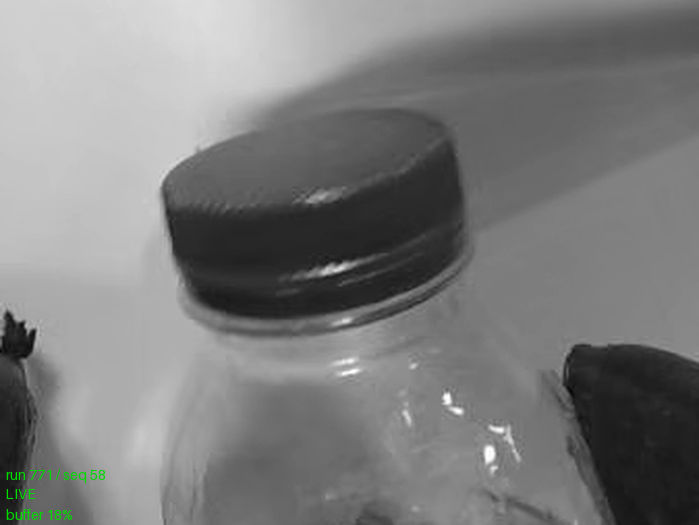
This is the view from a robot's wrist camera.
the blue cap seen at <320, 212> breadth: 3 cm
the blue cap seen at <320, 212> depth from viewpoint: 7 cm
